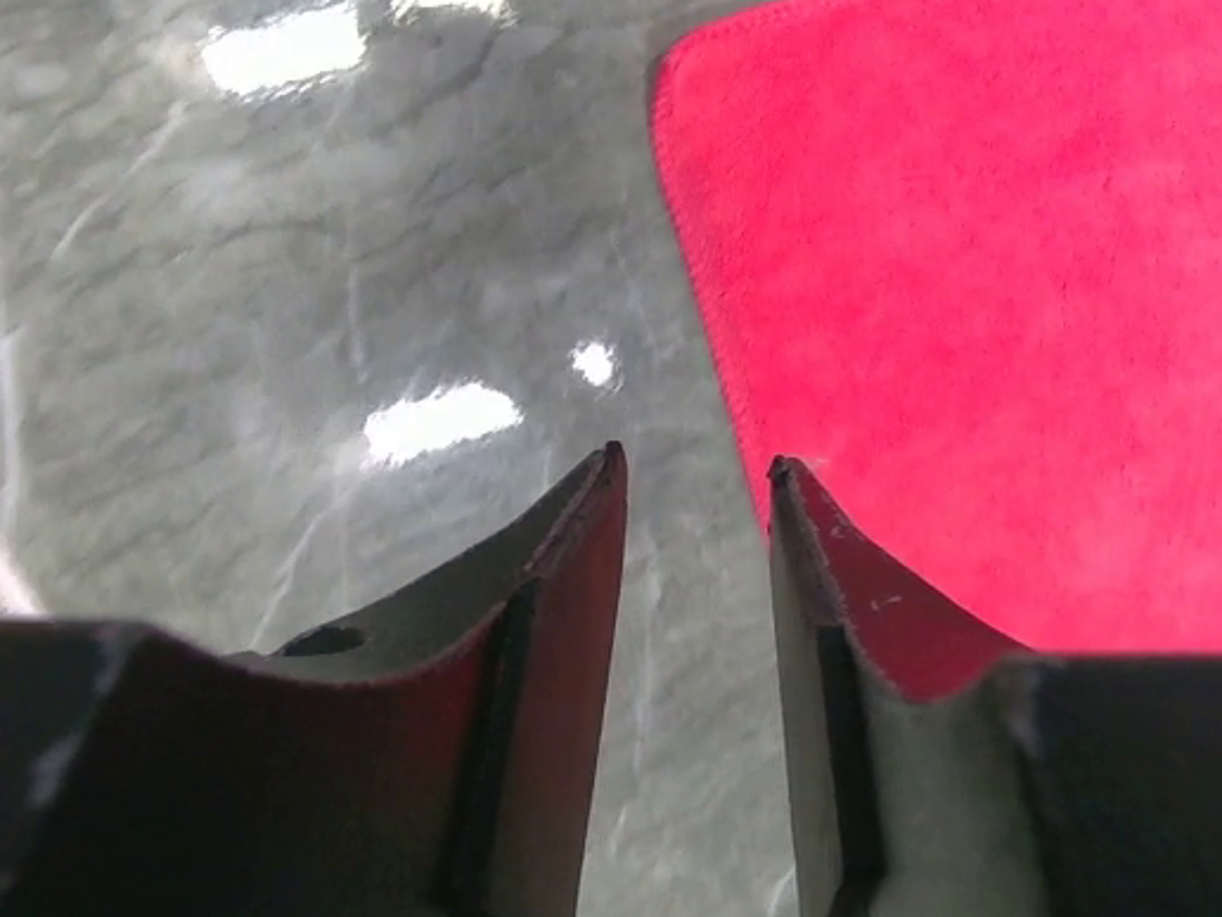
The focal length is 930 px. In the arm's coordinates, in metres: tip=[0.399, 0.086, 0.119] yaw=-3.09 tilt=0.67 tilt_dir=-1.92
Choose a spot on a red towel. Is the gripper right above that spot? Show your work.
Red towel: at (1085, 238)
Spot straight below the gripper: (597, 324)
Error right in the image ~ 0.150 m
Error up in the image ~ 0.018 m
Image right, in the arm's axes = (cos(yaw), sin(yaw)) = (cos(-3.09), sin(-3.09)) = (-0.999, -0.052)
Image up, in the arm's axes = (-sin(yaw), cos(yaw)) = (0.052, -0.999)
Move = error right * image right + error up * image up = 0.150 * (-0.999, -0.052) + 0.018 * (0.052, -0.999) = (-0.149, -0.026) m
Target = tip + move = (0.399, 0.086) + (-0.149, -0.026) = (0.250, 0.060) m
Length of the move = sqrt((-0.149)**2 + (-0.026)**2) = 0.151 m
Lined up (within 0.02 m)? 0.151 >= 0.02, so no
